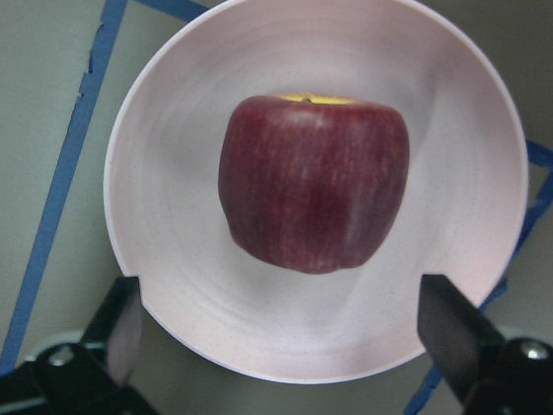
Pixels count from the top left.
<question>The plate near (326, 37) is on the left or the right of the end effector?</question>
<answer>right</answer>
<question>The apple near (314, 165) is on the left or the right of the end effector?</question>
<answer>right</answer>
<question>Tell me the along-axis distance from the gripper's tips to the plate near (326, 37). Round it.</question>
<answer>0.07 m</answer>
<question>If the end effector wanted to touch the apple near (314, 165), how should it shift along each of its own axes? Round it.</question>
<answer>right 0.01 m, up 0.04 m and forward 0.01 m</answer>
